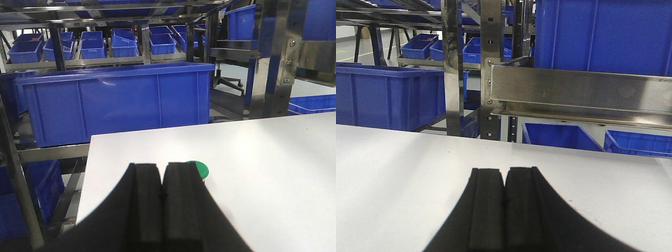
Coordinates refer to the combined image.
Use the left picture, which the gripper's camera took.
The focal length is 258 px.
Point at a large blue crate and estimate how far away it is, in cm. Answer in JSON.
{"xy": [115, 102], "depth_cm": 63.1}
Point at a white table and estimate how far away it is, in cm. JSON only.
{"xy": [262, 168], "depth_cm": 44.7}
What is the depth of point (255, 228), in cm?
33.3
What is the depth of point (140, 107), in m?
0.644
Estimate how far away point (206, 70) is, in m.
0.642
